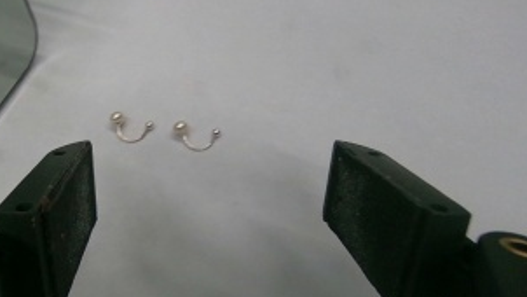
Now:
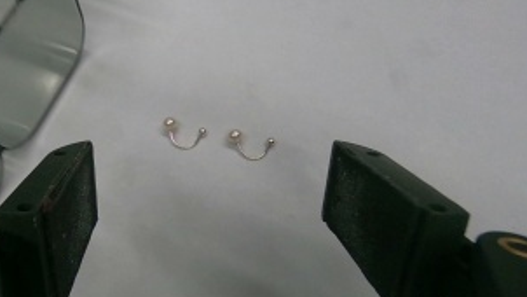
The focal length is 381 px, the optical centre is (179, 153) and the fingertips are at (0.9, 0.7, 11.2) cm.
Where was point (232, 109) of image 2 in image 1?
[179, 103]
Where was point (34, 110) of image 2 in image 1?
out of view
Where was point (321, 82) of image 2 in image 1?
[267, 78]
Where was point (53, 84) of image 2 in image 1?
[5, 86]
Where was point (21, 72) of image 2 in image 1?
out of view
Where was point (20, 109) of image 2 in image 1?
out of view
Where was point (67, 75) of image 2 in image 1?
[19, 78]
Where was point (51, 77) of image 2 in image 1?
[4, 79]
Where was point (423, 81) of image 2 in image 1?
[365, 75]
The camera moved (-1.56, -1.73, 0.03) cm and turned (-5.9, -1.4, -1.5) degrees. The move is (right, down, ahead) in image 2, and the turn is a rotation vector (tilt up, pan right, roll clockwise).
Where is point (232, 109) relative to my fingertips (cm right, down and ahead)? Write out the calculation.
In image 1: (179, 103)
Lens distortion: small
Corrected for the turn = (179, 103) rotated by (5.9, 1.4, 1.5) degrees = (190, 63)
Shift in y = 63 - 109 = -46 px
Pixels from centre = 63 - 153 = -90 px
Depth = (focal length * move down - pixels from centre * move ahead) / shift = (381 * (-1.73) - (-90) * 0.03) / (-46) = (-659.13 - (-2.7)) / (-46) = -656.43 / (-46) = 14.3 cm
Right of the camera = (x - centre x) * depth / focal length = (232 - 179) * 14.3 / 381 = 2.0 cm
Down from the camera = (y - centre y) * depth / focal length = (109 - 153) * 14.3 / 381 = -1.7 cm
From the fingertips = (right, down, depth) - fingertips = (2.0, -1.7, 14.3) - (0.9, 0.7, 11.2) = (1.1, -2.4, 3.1) cm
Is that point where the fingertips would close? no
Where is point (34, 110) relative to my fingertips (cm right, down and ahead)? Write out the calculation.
In image 1: out of view, so can't triangulate
Estimated depth ~ 13.8 cm
Right of the camera = (x - centre x) * depth / focal length = (34 - 179) * 13.8 / 381 = -5.3 cm
Down from the camera = (y - centre y) * depth / focal length = (110 - 153) * 13.8 / 381 = -1.6 cm
From the fingertips = (right, down, depth) - fingertips = (-5.3, -1.6, 13.8) - (0.9, 0.7, 11.2) = (-6.2, -2.3, 2.6) cm
Is that point where the fingertips would close? no
